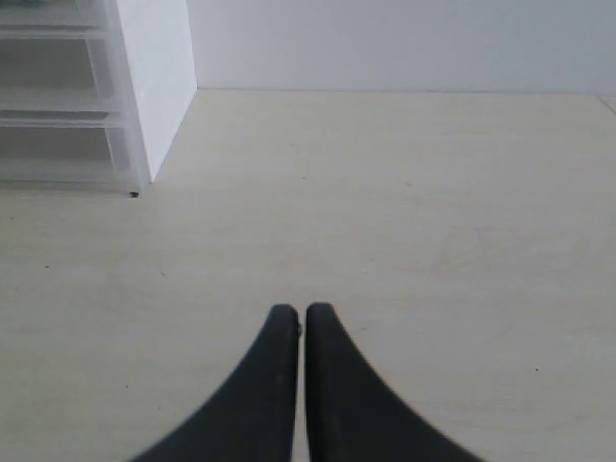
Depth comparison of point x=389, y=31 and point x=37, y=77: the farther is point x=389, y=31.
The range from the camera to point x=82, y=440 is eleven inches.
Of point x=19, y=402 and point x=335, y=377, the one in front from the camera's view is point x=335, y=377.
